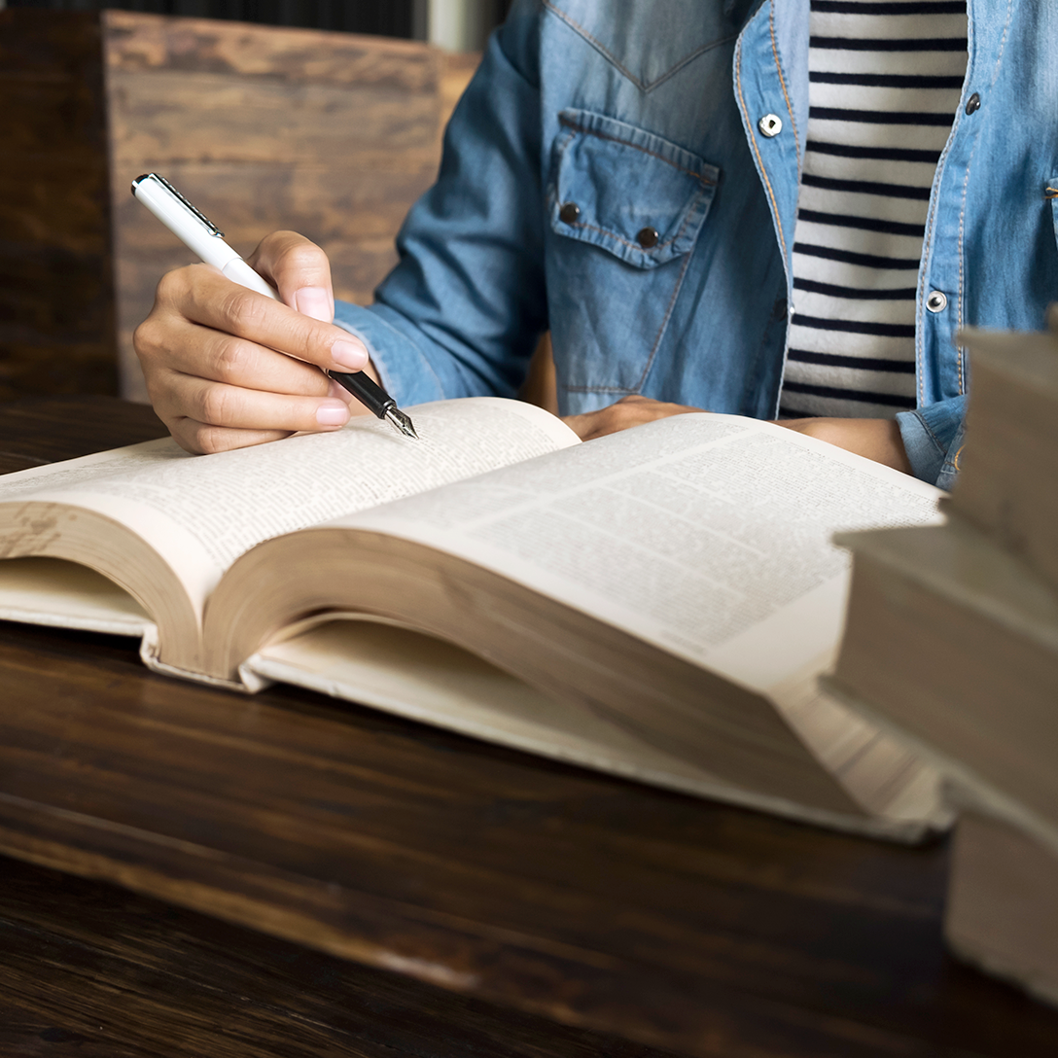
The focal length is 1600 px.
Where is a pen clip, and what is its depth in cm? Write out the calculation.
Pixel: (180, 199)
Edges: (143, 175), (224, 232)
Apparent span = sqrt((224 - 143)^2 + (232 - 175)^2) = 99 px
Real span: about 3.5 cm
Distance from the camera = focal length * real span / apparent span = 1600 * 3.5 / 99 = 56.6 cm
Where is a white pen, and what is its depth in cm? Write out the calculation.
Pixel: (247, 276)
Edges: (136, 177), (418, 435)
Apparent span = sqrt((418 - 136)^2 + (435 - 177)^2) = 382 px
Real span: about 13.1 cm
Distance from the camera = focal length * real span / apparent span = 1600 * 13.1 / 382 = 54.9 cm
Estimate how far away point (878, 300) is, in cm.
68.4
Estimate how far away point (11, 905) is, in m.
0.460
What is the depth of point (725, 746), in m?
0.370
